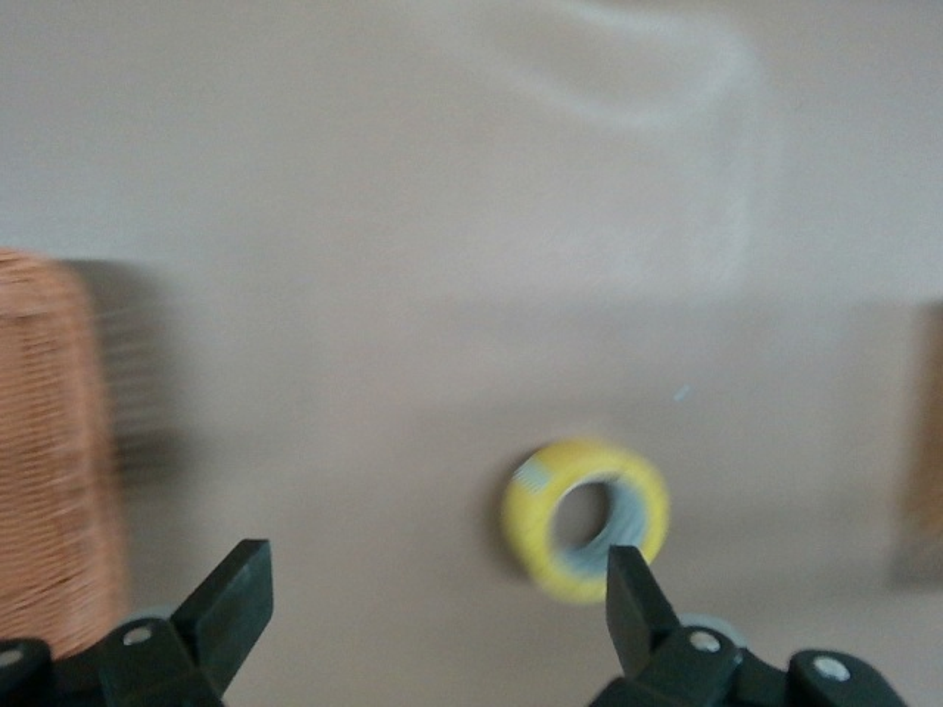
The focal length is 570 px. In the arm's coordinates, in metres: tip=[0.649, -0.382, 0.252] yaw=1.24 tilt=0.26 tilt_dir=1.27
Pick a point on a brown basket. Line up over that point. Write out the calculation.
Brown basket: at (52, 486)
Spot straight below the gripper: (370, 420)
Gap right in the image ~ -0.199 m
Gap up in the image ~ -0.028 m
Image right, in the arm's axes = (cos(yaw), sin(yaw)) = (cos(1.24), sin(1.24)) = (0.325, 0.946)
Image up, in the arm's axes = (-sin(yaw), cos(yaw)) = (-0.946, 0.325)
Move = gap right * image right + gap up * image up = -0.199 * (0.325, 0.946) + (-0.028) * (-0.946, 0.325) = (-0.038, -0.197) m
Goal = tip + move = (0.649, -0.382) + (-0.038, -0.197) = (0.611, -0.579) m
Length of the move = sqrt((-0.038)**2 + (-0.197)**2) = 0.201 m
Already lined up (within 0.02 m)? 0.201 >= 0.02, so no
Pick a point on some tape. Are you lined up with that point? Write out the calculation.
Tape: at (585, 517)
Spot straight below the gripper: (370, 420)
Gap right in the image ~ 0.170 m
Gap up in the image ~ -0.091 m
Image right, in the arm's axes = (cos(yaw), sin(yaw)) = (cos(1.24), sin(1.24)) = (0.325, 0.946)
Image up, in the arm's axes = (-sin(yaw), cos(yaw)) = (-0.946, 0.325)
Move = gap right * image right + gap up * image up = 0.170 * (0.325, 0.946) + (-0.091) * (-0.946, 0.325) = (0.141, 0.131) m
Goal = tip + move = (0.649, -0.382) + (0.141, 0.131) = (0.790, -0.251) m
Length of the move = sqrt(0.141**2 + 0.131**2) = 0.192 m
Lined up (within 0.02 m)? 0.192 >= 0.02, so no
